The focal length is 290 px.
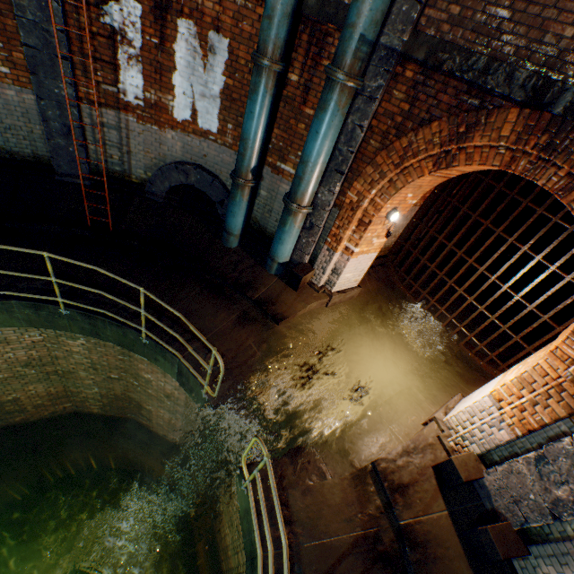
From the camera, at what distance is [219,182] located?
6469 millimetres

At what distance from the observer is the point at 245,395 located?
5.12 meters

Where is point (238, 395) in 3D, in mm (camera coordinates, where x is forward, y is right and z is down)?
(5066, -863, 1908)

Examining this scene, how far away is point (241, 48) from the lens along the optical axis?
5.02 metres

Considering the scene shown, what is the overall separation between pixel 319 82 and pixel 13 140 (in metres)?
6.31

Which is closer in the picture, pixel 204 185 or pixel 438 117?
pixel 438 117

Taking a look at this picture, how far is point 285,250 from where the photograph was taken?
625 cm

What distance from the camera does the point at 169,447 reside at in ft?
28.7

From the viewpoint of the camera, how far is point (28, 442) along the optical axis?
8477 mm

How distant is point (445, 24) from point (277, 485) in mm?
6584

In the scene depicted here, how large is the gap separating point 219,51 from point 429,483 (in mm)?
7999

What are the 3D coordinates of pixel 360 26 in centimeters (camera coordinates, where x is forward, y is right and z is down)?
(381, 97, -346)

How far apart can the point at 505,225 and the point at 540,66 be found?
11.4 ft

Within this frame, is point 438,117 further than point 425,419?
No

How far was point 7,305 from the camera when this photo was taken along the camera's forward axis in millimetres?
4699

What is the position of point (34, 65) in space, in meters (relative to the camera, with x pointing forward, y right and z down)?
(5.10, -4.48, -3.93)

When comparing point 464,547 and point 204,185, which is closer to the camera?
point 464,547

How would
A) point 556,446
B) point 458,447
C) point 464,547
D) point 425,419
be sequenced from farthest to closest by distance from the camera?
point 425,419 > point 458,447 > point 464,547 > point 556,446

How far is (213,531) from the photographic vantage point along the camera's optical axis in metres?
7.55

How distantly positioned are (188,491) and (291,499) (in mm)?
7553

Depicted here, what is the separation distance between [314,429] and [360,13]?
6094 millimetres

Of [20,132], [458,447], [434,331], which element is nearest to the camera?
[458,447]

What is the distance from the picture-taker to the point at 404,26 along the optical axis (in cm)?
388
